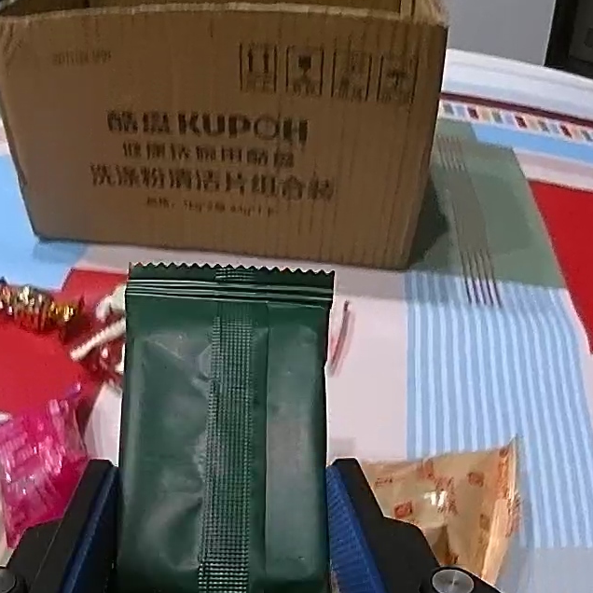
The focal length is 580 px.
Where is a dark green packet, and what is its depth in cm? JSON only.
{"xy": [225, 422], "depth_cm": 11.8}
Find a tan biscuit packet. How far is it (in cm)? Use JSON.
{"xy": [454, 501], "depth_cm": 17.7}
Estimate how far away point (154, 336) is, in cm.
13.0
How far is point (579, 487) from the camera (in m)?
0.214
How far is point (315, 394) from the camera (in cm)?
12.3
